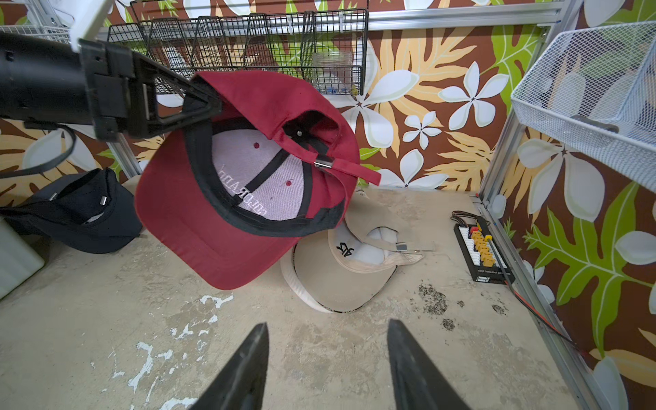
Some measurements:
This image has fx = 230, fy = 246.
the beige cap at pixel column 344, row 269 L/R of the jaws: right
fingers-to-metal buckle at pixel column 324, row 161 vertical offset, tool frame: up by 10 millimetres
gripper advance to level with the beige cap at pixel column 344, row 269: 275 millimetres
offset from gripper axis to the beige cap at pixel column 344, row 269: right by 32 millimetres, down by 208 millimetres
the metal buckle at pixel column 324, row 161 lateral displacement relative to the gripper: left by 4 millimetres
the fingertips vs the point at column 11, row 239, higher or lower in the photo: lower
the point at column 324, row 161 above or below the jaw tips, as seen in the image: above
